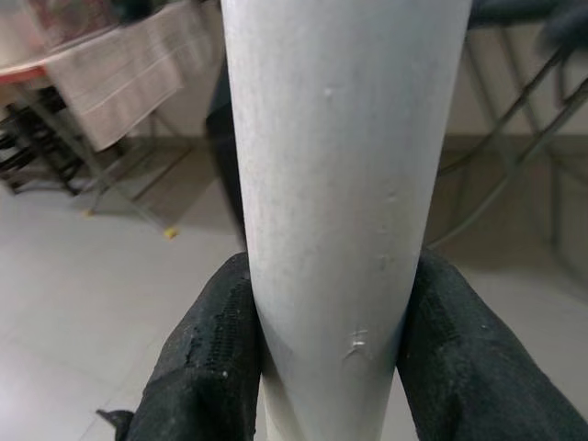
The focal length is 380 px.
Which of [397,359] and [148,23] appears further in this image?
[148,23]

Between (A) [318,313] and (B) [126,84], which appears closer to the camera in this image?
(A) [318,313]

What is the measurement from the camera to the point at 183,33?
1216 mm

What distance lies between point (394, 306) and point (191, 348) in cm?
3.6

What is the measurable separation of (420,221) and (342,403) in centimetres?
4.3

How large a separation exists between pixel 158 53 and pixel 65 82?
0.313 metres

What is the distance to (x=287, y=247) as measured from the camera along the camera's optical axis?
61 millimetres

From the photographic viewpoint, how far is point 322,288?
2.44 inches

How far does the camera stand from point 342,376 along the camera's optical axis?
74 mm

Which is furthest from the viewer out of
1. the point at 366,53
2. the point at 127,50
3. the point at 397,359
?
the point at 127,50

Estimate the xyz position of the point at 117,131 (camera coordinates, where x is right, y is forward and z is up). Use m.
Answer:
(-0.507, 1.054, 0.254)

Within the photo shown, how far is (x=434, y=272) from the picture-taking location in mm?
76

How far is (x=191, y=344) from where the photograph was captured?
2.54 inches

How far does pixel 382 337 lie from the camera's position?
0.233 ft

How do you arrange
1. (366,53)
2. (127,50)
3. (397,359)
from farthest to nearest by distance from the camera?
(127,50) → (397,359) → (366,53)

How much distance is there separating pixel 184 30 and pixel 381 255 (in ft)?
4.504

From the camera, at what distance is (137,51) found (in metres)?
1.076

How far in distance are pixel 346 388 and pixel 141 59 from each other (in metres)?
1.229

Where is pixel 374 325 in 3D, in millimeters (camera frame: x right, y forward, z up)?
(14, 68, -19)

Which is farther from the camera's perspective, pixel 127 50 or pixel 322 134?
pixel 127 50

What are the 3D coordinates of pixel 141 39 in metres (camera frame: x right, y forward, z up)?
(-0.452, 1.082, 0.527)

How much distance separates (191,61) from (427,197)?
1.372 meters

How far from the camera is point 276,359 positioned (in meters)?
0.076
